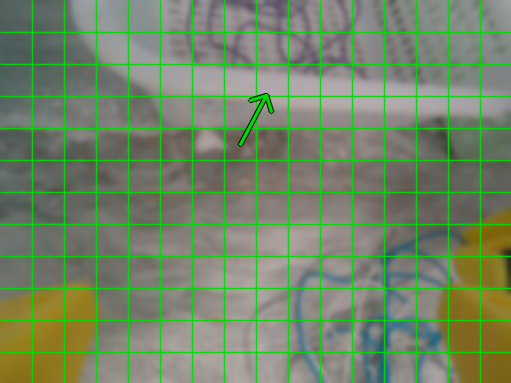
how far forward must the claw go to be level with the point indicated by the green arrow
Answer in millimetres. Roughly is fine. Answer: 63
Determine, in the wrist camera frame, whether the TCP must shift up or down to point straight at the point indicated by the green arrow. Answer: up
